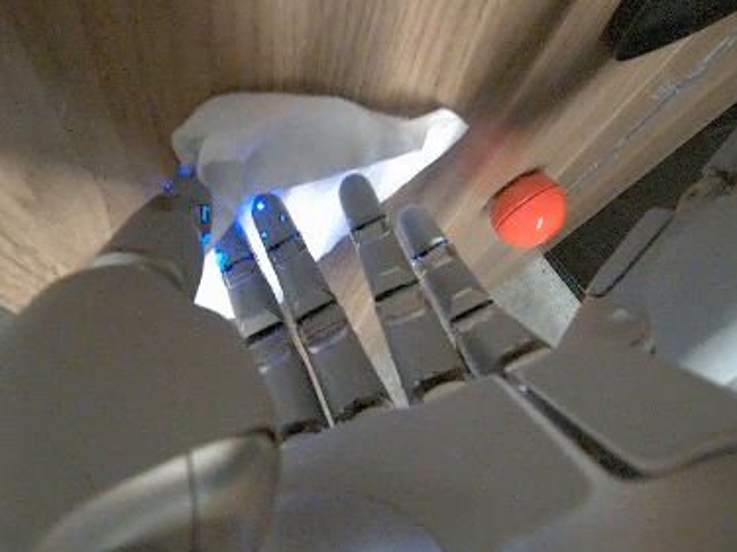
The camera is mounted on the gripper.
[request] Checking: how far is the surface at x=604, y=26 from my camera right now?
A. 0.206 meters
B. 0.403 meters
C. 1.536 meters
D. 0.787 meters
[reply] A
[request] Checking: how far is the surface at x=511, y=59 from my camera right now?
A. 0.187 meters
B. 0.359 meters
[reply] A
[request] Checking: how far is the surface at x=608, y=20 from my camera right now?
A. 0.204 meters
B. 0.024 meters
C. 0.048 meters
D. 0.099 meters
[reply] A
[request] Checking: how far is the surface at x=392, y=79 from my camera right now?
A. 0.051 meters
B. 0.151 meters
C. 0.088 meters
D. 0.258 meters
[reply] B
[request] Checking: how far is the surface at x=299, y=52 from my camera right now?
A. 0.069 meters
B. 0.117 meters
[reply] B
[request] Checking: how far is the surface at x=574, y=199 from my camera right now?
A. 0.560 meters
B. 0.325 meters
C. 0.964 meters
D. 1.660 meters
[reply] A
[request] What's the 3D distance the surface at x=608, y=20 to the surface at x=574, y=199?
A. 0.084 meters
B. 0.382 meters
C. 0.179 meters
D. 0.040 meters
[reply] B
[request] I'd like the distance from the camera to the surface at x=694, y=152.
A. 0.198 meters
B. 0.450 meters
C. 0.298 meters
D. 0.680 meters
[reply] D
